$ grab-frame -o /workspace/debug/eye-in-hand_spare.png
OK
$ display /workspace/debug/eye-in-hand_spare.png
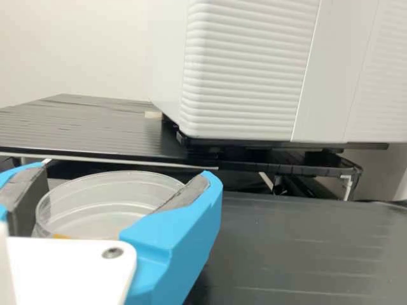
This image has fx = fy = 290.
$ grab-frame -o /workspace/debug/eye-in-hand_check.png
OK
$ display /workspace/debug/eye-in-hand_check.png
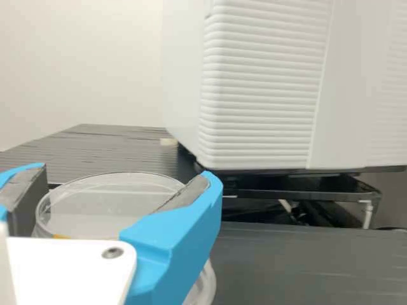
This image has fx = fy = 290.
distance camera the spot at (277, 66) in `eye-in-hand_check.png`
282 millimetres

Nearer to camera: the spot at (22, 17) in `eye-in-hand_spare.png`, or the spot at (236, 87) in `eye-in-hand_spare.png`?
the spot at (236, 87) in `eye-in-hand_spare.png`

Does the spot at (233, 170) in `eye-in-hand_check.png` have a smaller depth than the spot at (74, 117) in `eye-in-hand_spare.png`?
yep

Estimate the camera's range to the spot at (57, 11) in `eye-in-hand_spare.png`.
840 millimetres

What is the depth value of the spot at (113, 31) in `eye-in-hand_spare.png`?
869 millimetres

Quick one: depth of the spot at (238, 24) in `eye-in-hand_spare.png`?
260 millimetres

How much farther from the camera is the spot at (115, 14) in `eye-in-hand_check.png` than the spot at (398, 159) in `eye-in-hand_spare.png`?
478 millimetres

